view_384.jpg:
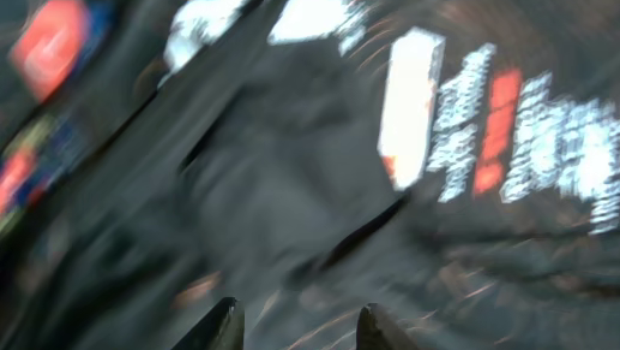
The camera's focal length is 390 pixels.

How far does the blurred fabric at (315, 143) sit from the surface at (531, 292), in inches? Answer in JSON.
{"estimate_in": 8.6}
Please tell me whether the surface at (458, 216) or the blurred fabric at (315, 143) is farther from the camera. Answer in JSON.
{"estimate": "surface at (458, 216)"}
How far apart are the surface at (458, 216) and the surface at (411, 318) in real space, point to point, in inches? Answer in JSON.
{"estimate_in": 2.9}
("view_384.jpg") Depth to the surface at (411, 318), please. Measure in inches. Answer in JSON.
{"estimate_in": 9.8}
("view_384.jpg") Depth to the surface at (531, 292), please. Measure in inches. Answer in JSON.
{"estimate_in": 11.7}
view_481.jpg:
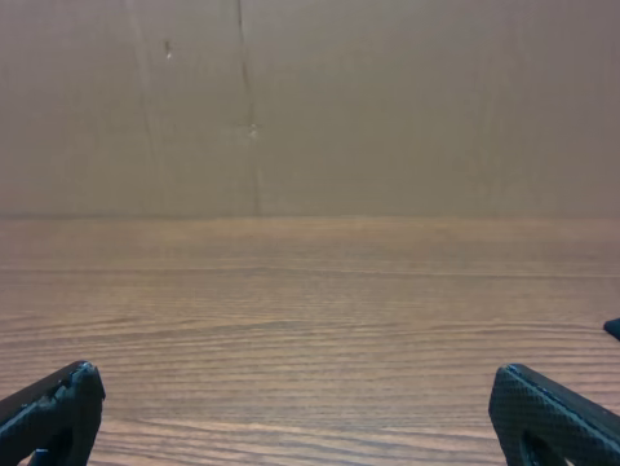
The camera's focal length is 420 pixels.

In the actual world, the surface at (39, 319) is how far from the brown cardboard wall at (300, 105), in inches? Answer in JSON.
{"estimate_in": 15.8}
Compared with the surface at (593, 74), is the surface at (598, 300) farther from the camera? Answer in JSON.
{"estimate": false}
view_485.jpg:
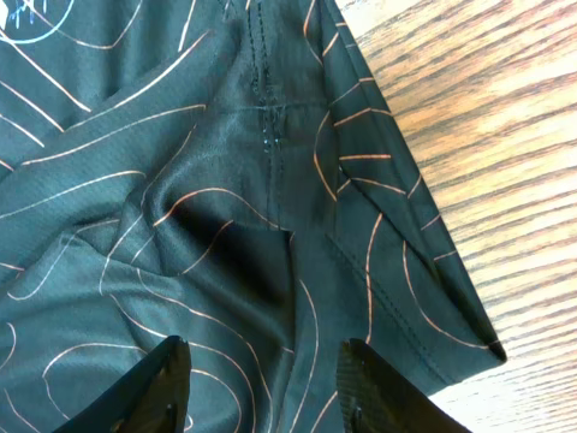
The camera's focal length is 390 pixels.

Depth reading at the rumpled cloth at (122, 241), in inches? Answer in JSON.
{"estimate_in": 5.0}
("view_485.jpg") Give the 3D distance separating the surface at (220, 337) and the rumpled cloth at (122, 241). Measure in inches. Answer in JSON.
{"estimate_in": 2.1}
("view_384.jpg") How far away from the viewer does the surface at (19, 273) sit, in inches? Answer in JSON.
{"estimate_in": 6.2}
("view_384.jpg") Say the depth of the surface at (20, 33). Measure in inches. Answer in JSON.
{"estimate_in": 6.0}
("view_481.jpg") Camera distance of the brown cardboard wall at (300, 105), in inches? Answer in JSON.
{"estimate_in": 22.3}
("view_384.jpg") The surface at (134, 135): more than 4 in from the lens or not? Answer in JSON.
{"estimate": true}
